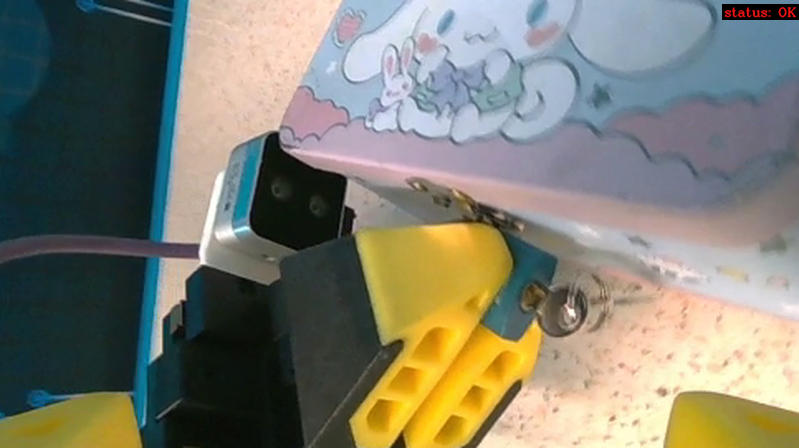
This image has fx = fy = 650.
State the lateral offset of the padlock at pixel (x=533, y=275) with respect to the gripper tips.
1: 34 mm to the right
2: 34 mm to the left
1
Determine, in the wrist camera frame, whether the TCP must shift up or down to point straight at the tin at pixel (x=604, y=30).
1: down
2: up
2
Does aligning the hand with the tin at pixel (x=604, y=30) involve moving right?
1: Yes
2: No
1
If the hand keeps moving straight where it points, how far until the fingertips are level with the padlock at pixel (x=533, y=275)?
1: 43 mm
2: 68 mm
2
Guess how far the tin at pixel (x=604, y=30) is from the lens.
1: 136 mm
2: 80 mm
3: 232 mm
1
